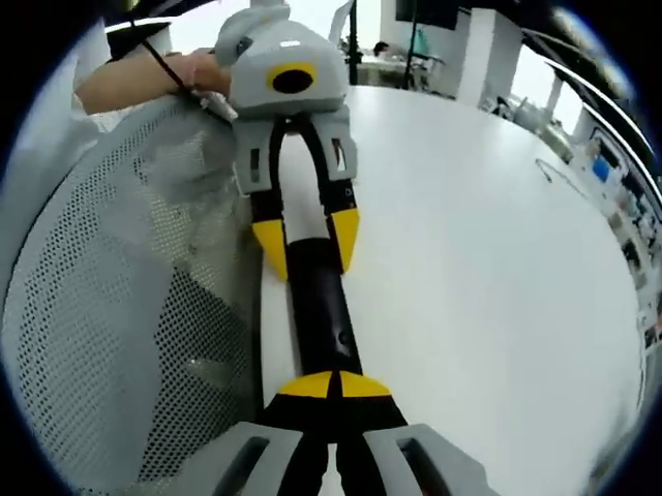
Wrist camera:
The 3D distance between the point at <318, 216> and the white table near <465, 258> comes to 15 cm.
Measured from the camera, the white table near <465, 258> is 19 cm away.
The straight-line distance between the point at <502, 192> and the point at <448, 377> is 29 cm.
